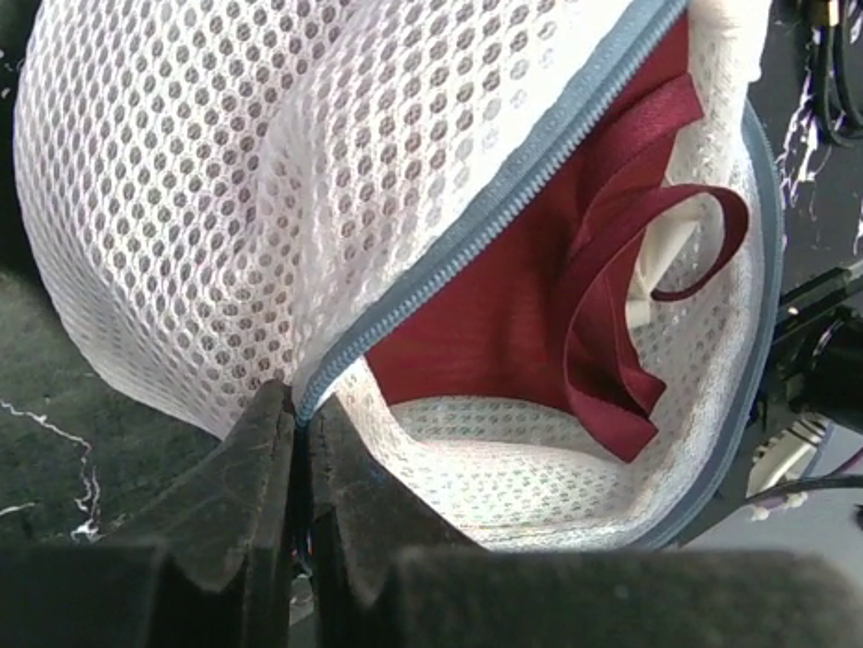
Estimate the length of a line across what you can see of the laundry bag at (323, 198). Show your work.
Actual size ≈ 18.1 cm
Edges: (21, 198), (776, 198)
Apparent size = 776 − 21 = 755 px
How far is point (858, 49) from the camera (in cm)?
39.0
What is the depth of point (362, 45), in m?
0.125
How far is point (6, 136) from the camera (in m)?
0.200
